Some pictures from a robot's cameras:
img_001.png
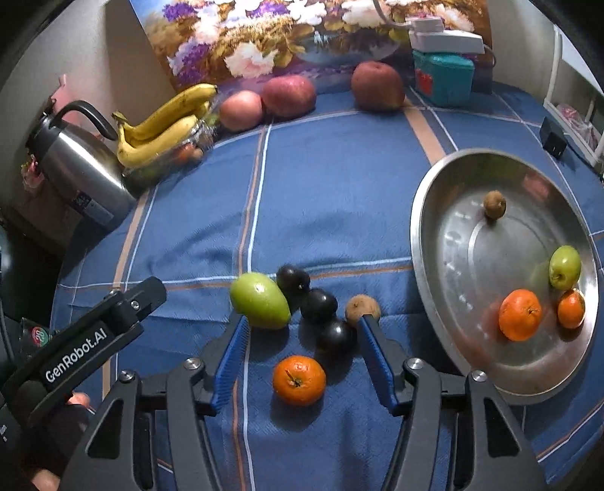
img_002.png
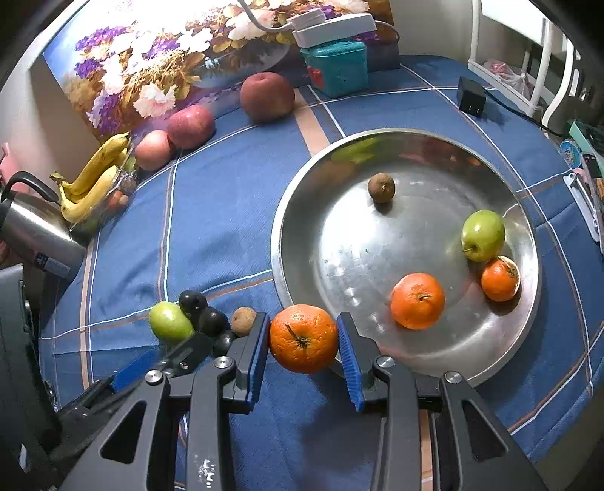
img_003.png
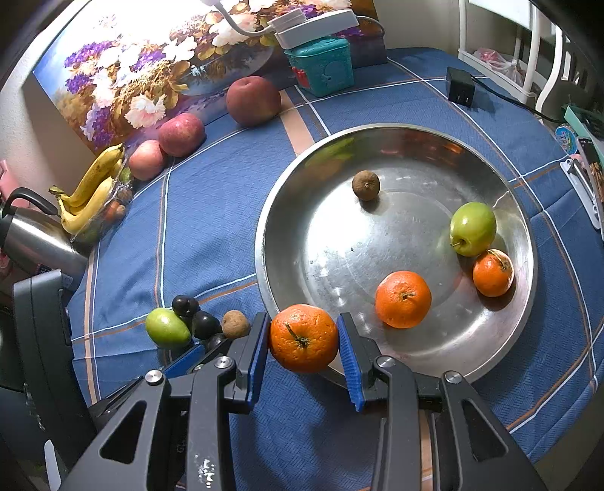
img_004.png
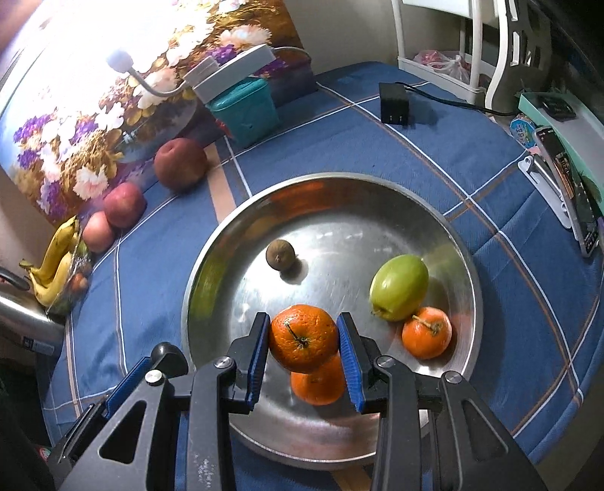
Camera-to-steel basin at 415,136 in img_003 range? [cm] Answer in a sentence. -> The distance from the camera to the steel basin at 415,136 in img_003 is 18.3 centimetres.
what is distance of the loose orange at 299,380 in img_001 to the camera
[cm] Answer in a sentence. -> The camera is separated from the loose orange at 299,380 in img_001 by 13.6 centimetres.
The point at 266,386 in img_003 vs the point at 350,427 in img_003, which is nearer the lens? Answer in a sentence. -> The nearer to the camera, of the point at 266,386 in img_003 and the point at 350,427 in img_003, is the point at 350,427 in img_003.
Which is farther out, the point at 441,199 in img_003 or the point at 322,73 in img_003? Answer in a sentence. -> For the point at 441,199 in img_003 versus the point at 322,73 in img_003, the deeper object is the point at 322,73 in img_003.
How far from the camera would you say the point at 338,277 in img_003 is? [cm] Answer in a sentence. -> Along the camera's viewing axis, the point at 338,277 in img_003 is 18.6 centimetres out.
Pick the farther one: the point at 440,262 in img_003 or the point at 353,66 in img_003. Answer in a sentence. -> Seen from the camera, of the point at 440,262 in img_003 and the point at 353,66 in img_003 the further one is the point at 353,66 in img_003.
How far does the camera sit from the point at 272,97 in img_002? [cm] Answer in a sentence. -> The z-distance from the camera to the point at 272,97 in img_002 is 24.7 centimetres.
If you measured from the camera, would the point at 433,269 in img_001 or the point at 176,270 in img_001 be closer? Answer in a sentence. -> When the point at 433,269 in img_001 and the point at 176,270 in img_001 are compared by distance to the camera, the closer is the point at 433,269 in img_001.
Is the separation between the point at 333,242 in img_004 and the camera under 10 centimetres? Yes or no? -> No
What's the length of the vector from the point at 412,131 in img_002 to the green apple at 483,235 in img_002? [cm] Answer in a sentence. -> As the crow flies, the point at 412,131 in img_002 to the green apple at 483,235 in img_002 is 12.4 centimetres.
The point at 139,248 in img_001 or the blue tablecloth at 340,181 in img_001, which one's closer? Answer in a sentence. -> Measured from the camera, the closer of the blue tablecloth at 340,181 in img_001 and the point at 139,248 in img_001 is the blue tablecloth at 340,181 in img_001.
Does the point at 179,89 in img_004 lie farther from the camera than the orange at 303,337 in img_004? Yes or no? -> Yes
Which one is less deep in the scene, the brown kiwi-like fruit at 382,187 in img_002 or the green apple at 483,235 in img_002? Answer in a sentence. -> Between the brown kiwi-like fruit at 382,187 in img_002 and the green apple at 483,235 in img_002, the one closer to the camera is the green apple.
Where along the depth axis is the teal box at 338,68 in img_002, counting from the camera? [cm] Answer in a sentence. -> The distance from the camera to the teal box at 338,68 in img_002 is 23.6 centimetres.
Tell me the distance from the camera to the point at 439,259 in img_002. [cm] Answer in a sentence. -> The distance from the camera to the point at 439,259 in img_002 is 17.2 centimetres.
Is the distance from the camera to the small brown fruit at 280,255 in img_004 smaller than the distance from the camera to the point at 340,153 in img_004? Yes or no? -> Yes
